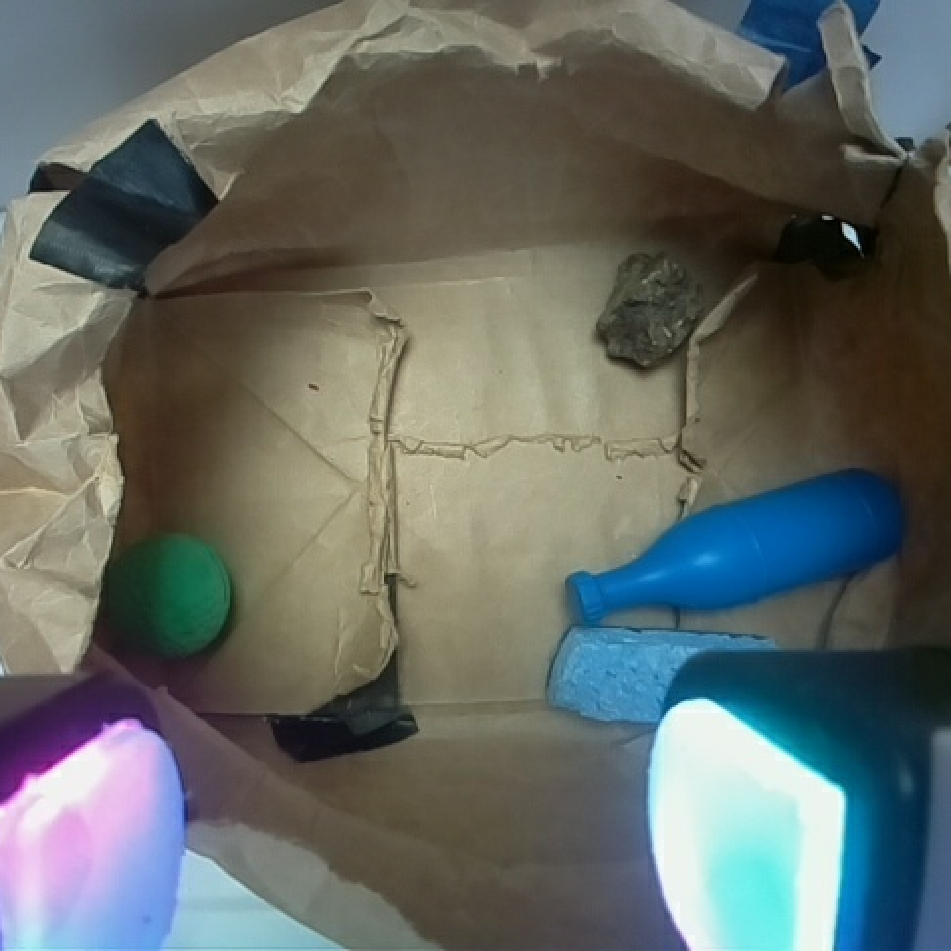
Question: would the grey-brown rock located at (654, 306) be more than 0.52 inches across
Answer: Yep.

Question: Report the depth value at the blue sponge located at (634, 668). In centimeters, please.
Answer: 20.5 centimeters.

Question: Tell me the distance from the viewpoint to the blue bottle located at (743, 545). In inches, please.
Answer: 7.9 inches.

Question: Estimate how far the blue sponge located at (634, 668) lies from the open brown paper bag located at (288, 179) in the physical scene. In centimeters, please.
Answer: 18.9 centimeters.

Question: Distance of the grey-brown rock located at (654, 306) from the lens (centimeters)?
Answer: 21.3 centimeters.

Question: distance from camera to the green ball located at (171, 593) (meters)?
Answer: 0.201 meters.

